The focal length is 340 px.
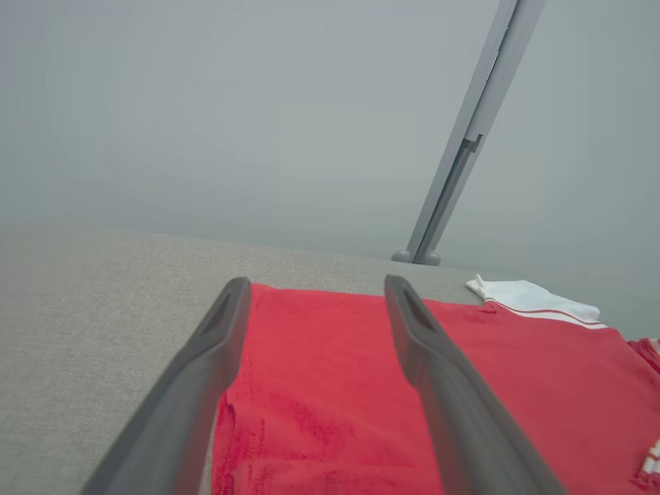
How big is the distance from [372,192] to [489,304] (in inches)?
13.97

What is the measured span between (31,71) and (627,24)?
962 millimetres

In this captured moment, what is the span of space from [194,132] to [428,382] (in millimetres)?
596

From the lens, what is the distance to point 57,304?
25.1cm

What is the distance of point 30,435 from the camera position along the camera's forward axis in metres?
0.166

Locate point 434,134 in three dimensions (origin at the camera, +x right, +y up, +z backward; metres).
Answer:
(0.190, 0.207, -0.628)

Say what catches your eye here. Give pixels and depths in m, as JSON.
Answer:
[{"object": "garment", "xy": [352, 412], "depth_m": 0.213}]

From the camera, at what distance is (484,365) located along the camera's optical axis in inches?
11.01

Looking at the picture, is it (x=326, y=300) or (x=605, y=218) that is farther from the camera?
(x=605, y=218)

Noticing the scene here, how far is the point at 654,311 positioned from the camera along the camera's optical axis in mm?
475

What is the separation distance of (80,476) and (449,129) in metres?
0.671

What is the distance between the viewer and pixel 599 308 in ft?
1.430

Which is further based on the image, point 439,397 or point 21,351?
point 21,351

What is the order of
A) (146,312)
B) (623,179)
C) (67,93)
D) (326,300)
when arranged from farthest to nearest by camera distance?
1. (623,179)
2. (67,93)
3. (326,300)
4. (146,312)

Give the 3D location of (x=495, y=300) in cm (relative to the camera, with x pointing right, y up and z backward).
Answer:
(18.8, -6.0, -38.2)

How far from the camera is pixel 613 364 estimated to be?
12.39 inches

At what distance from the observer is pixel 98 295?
0.267 meters

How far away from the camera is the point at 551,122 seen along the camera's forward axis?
642 mm
